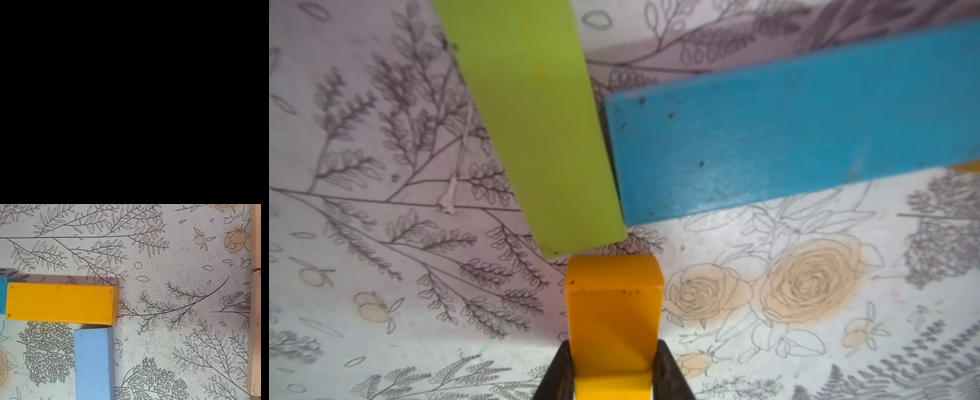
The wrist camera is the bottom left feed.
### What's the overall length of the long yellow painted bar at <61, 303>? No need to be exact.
I'd say 9 centimeters.

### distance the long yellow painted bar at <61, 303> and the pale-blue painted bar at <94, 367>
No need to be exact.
roughly 6 centimeters

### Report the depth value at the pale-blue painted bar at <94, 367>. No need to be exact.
About 21 centimeters.

